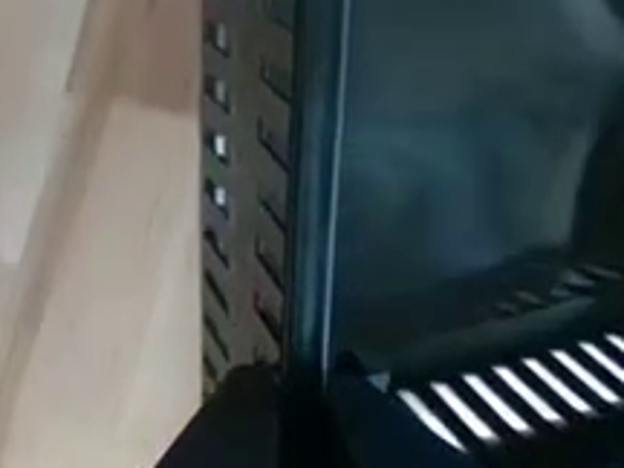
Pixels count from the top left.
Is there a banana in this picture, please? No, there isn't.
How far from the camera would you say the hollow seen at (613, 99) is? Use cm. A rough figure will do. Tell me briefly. About 23 centimetres from the camera.
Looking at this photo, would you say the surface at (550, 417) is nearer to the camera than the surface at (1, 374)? Yes
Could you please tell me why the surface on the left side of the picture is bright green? The surface on the left is actually a pale, light wood colour, not bright green.
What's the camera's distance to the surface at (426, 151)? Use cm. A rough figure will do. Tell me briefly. 21 centimetres, roughly.
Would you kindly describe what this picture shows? It shows a close view of a dark, glossy panel beside a strip with rows of slots, with a pale wood-like surface on the left and bright slanted slits at the lower right.
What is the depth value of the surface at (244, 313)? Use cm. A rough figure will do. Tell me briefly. Approximately 13 centimetres.
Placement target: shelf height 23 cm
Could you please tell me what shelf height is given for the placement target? The given shelf height is 23 cm.
